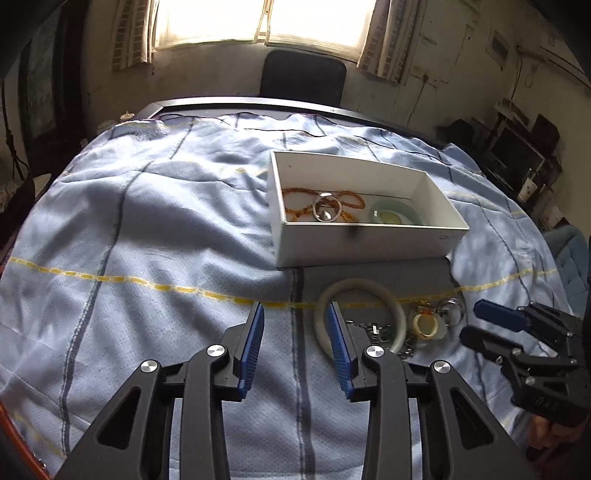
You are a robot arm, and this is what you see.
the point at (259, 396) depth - 0.111 metres
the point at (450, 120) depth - 1.115 metres
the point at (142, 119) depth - 0.327 metres
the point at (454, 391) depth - 0.052 metres
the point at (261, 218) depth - 0.200 metres
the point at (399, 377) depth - 0.063 metres
